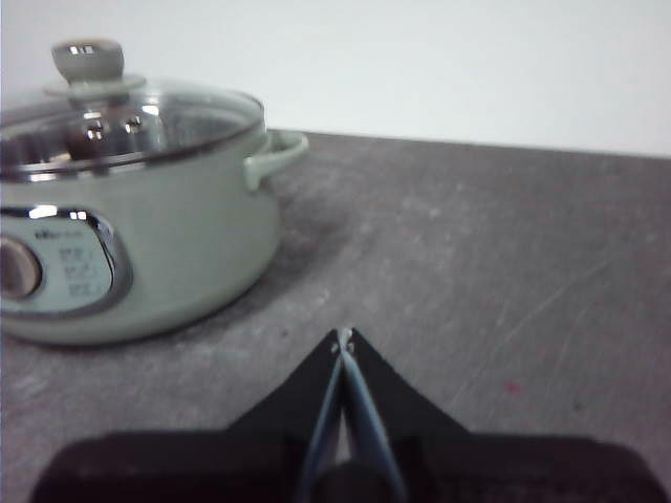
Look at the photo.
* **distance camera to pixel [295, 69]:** 79.2cm
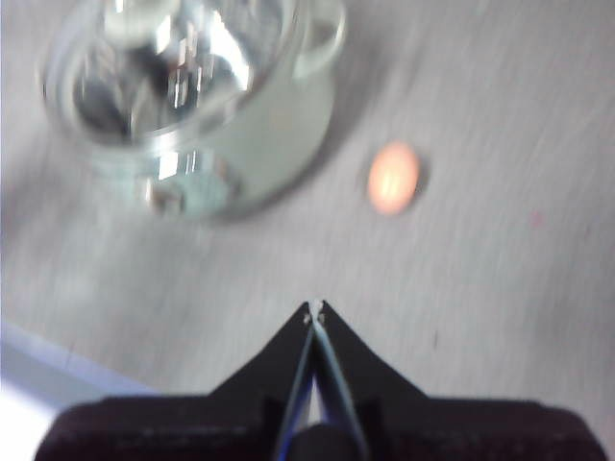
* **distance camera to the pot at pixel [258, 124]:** 33.4cm
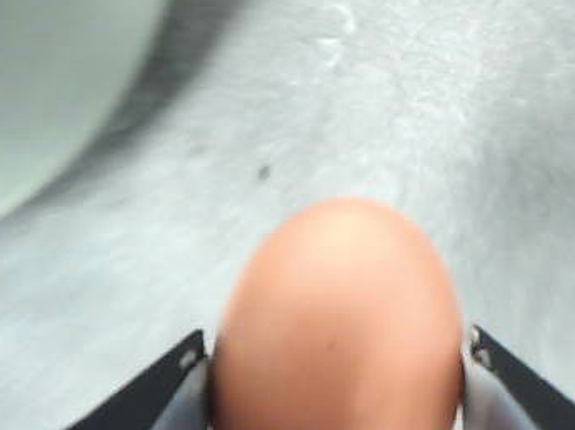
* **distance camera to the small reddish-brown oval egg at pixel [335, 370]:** 10.8cm
